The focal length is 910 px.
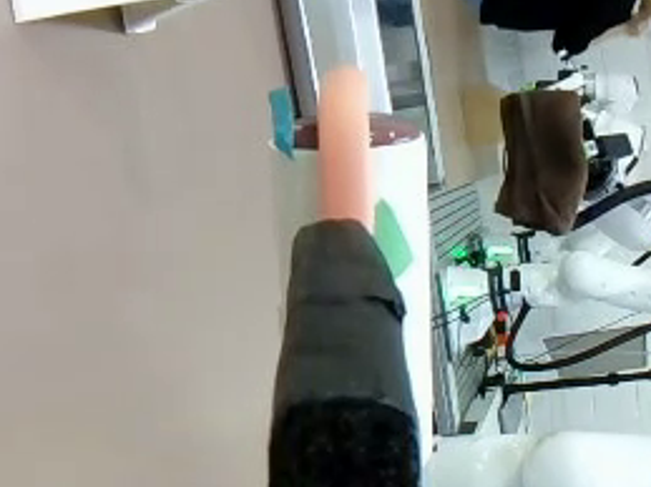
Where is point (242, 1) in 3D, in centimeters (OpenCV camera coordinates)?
(-7.2, -21.5, 78.0)

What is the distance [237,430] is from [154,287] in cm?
14.8

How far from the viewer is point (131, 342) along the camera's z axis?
53.1cm

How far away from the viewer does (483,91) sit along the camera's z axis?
3.32 m

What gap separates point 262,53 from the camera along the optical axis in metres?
0.81

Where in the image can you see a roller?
[343,347]

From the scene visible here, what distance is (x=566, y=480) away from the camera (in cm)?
102.8

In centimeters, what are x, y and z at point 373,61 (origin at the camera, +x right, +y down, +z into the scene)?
(6.1, -23.8, 116.6)

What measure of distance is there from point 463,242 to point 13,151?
241.8 cm

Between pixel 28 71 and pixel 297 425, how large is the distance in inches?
16.12

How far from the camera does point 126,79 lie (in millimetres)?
566

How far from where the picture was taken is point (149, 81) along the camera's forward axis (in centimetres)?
59.3

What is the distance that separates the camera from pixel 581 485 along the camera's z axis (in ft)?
3.34

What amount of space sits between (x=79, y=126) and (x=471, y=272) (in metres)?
2.09

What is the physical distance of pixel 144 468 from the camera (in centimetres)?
52.0
